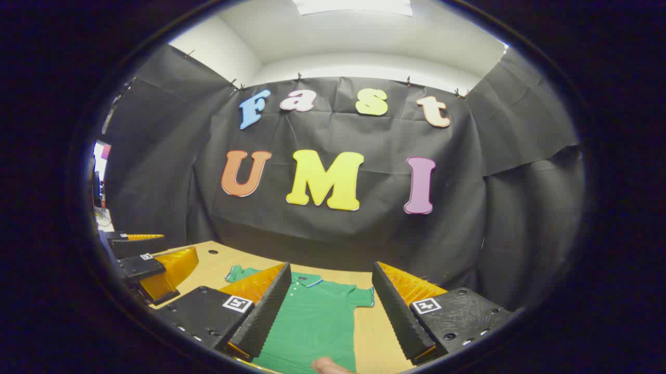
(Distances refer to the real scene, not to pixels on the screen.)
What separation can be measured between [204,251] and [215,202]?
343 mm

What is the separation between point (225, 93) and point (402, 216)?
1587 mm

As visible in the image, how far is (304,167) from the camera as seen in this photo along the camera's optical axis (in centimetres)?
82.2

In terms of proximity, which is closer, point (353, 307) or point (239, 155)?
point (353, 307)

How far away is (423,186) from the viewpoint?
73.6cm

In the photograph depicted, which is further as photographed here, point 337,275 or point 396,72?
point 396,72

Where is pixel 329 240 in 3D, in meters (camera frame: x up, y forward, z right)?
(-0.261, 0.755, -0.022)

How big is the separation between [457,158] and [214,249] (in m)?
1.468

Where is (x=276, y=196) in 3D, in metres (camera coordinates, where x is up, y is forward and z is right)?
(-0.024, 0.802, -0.292)

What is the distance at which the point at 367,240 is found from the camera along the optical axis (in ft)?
2.458

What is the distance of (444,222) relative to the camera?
27.91 inches

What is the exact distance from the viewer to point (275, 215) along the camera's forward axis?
783mm

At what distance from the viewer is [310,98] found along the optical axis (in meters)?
0.911

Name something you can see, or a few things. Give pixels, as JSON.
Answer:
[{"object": "shirt", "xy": [312, 322]}]

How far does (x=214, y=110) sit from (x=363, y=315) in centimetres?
157.9

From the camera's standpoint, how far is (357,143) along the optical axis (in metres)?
0.833

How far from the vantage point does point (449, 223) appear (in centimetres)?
70.1
